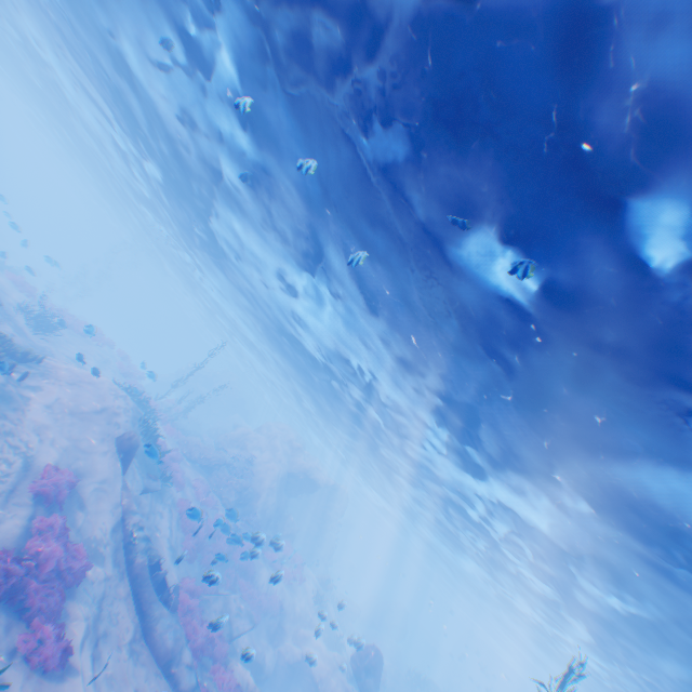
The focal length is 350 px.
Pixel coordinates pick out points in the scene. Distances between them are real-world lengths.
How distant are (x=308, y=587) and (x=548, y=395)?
27.0 meters

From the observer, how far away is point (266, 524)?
90.3ft

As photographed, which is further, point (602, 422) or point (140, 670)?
point (140, 670)

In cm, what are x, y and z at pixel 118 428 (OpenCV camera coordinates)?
(-1042, 379, 1584)

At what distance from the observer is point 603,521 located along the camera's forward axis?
1166cm

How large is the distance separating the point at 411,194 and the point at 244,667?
1841 cm

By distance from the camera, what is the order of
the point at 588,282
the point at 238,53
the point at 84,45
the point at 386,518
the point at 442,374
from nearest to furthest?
the point at 588,282, the point at 238,53, the point at 442,374, the point at 84,45, the point at 386,518

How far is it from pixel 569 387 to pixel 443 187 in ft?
19.3

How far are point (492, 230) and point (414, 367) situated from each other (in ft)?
24.7

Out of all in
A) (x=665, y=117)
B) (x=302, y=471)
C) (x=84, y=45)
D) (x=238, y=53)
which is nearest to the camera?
(x=665, y=117)

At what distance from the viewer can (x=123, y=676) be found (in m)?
9.22

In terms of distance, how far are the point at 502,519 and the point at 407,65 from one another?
20087mm

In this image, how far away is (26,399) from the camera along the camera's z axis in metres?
13.1

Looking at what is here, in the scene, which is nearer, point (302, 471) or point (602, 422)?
point (602, 422)

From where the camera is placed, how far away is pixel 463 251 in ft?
27.6

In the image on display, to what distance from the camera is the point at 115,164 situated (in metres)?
29.6

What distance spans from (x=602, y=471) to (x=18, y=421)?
18787 mm

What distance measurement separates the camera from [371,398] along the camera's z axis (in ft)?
68.7

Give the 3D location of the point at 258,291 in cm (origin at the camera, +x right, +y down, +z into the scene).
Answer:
(-586, -368, 2331)

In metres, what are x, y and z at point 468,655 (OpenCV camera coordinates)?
(18.55, 46.84, 52.31)

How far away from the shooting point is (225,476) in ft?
84.6

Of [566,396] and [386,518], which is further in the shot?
[386,518]

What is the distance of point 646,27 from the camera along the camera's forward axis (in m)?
4.15
